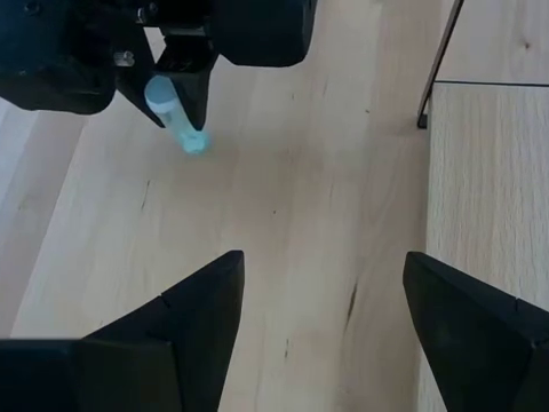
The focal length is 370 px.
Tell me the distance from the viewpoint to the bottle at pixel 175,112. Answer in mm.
237 mm
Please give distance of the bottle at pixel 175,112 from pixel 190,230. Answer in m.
0.086 m
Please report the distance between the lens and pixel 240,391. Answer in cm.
23.6 cm
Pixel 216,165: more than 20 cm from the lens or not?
yes
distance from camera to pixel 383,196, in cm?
25.8 cm
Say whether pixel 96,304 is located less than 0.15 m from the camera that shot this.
no
